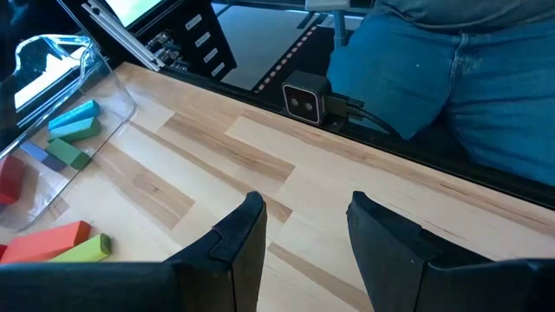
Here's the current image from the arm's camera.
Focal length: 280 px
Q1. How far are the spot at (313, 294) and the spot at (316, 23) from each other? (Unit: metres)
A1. 2.088 metres

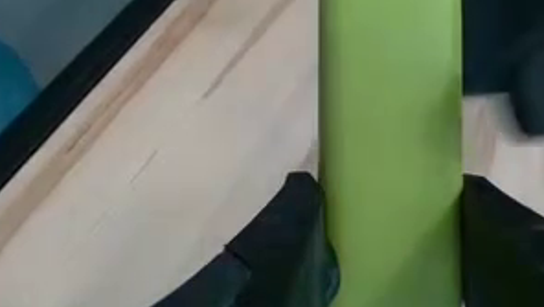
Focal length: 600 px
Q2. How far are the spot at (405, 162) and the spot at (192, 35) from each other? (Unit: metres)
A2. 0.299 metres

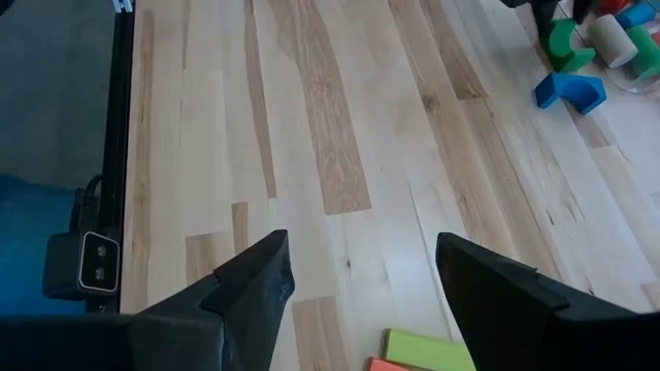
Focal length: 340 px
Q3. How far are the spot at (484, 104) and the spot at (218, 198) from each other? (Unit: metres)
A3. 0.314 metres

